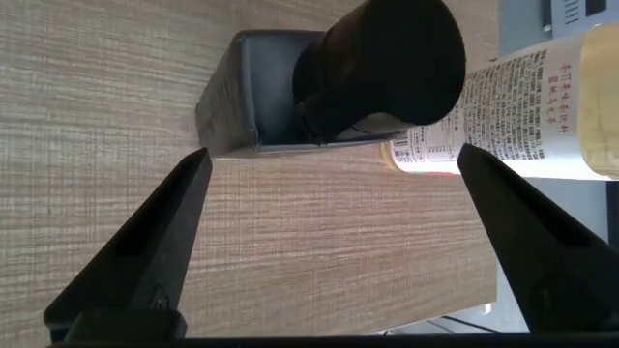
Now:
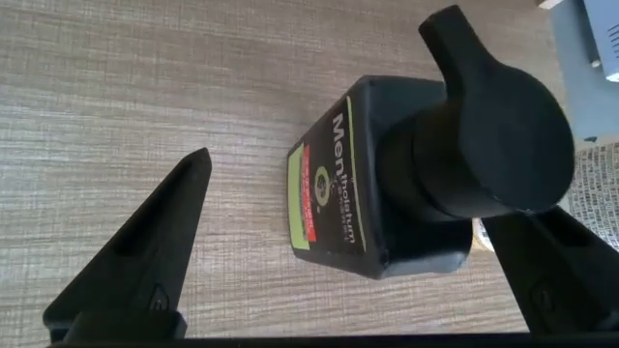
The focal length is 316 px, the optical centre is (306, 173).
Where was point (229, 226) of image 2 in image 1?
[134, 121]
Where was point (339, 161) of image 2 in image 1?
moved
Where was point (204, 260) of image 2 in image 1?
[105, 153]
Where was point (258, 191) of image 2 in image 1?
[168, 88]
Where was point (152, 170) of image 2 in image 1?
[38, 49]
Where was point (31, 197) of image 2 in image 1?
out of view
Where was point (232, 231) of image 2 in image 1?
[137, 126]
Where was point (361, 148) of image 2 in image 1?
moved
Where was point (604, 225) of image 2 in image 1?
[485, 137]
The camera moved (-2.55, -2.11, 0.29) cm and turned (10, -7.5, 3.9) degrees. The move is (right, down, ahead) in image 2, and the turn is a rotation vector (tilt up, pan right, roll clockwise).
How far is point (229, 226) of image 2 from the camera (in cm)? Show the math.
Same point in image 1: (134, 121)
Lens distortion: small
With the camera's turn undone = (134, 121) rotated by (-10, 7.5, -3.9) degrees = (185, 188)
Parallax in x = 185 - 229 = -44 px
Pixels from centre = 185 - 306 = -121 px
Depth = (focal length * move right - pixels from centre * move ahead) / parallax = (316 * (-2.55) - (-121) * 0.29) / (-44) = (-805.8 - (-35.09)) / (-44) = -770.71 / (-44) = 17.5 cm
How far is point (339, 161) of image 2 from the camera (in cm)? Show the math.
Same point in image 1: it moved, so can't triangulate
Depth by eye: about 11.7 cm
